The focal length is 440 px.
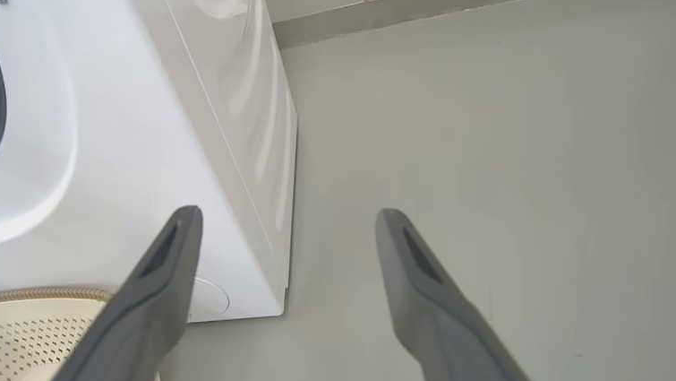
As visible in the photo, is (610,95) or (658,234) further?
(610,95)

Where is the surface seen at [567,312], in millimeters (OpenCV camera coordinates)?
(231, 122, 497)

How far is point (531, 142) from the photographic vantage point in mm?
678

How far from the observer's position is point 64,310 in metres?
0.48

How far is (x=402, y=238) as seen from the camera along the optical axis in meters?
0.10

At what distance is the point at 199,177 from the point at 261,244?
134mm

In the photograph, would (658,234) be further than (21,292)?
Yes

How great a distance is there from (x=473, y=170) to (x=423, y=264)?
1.956ft

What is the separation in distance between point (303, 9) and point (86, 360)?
1030 millimetres

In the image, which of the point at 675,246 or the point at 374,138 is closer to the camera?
the point at 675,246

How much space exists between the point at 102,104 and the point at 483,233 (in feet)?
1.51

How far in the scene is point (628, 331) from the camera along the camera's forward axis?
0.47 meters

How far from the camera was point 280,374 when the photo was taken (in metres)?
0.50

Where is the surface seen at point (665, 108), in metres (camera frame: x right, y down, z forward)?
(0.461, -0.118, 0.676)

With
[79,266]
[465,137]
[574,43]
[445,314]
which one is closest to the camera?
[445,314]

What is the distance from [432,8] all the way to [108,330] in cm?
104.7

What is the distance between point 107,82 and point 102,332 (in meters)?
0.28

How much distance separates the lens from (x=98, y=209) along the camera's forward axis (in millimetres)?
390

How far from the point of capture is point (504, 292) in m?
0.53

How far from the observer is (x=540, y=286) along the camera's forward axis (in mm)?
524

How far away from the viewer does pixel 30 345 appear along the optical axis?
52.5cm

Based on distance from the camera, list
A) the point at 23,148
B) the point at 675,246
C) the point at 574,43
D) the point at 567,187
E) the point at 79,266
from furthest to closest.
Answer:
1. the point at 574,43
2. the point at 567,187
3. the point at 675,246
4. the point at 79,266
5. the point at 23,148

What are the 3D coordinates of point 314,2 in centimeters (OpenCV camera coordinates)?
(-5.3, -44.0, 100.6)
